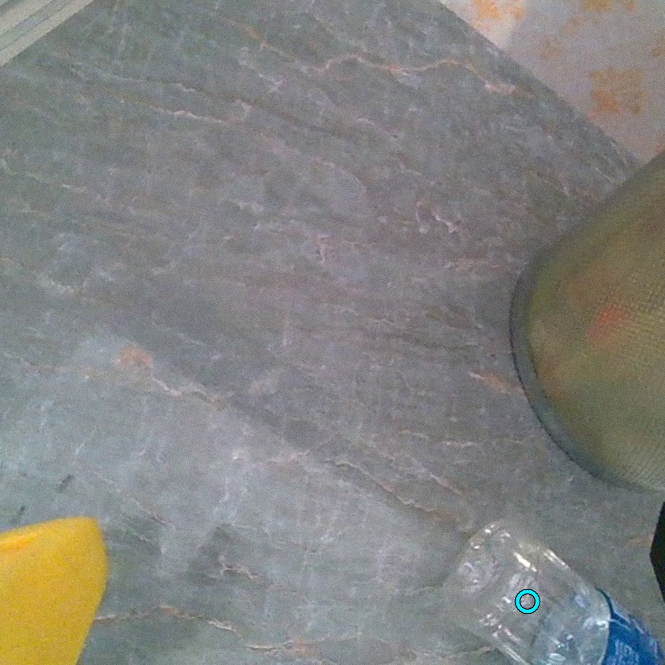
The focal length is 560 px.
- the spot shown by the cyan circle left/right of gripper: Right
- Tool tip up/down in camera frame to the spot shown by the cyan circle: Down
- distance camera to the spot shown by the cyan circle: 34 cm
